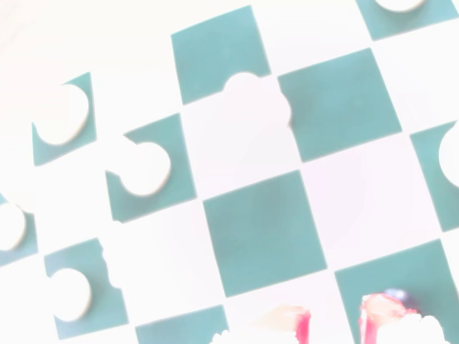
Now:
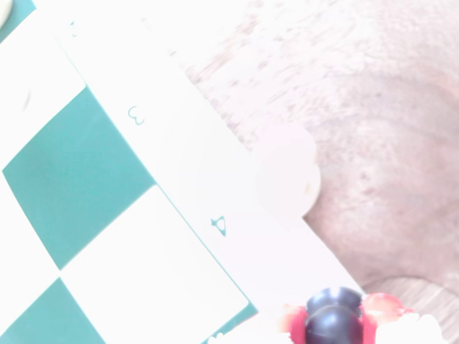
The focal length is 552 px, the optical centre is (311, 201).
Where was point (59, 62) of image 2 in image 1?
out of view
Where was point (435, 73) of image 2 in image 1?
out of view
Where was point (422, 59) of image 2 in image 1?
out of view
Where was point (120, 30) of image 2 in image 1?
out of view
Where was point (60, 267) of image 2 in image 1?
out of view
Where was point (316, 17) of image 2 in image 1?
out of view
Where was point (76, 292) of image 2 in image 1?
out of view
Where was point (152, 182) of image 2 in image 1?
out of view
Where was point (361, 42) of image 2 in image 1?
out of view
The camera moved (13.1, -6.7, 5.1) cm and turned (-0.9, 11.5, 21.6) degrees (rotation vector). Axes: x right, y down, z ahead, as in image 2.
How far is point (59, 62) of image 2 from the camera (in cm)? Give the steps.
In image 1: out of view, so can't triangulate
Depth by eye ≈ 13.7 cm
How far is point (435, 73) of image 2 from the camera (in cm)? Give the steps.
In image 1: out of view, so can't triangulate
Depth by eye ≈ 13.5 cm
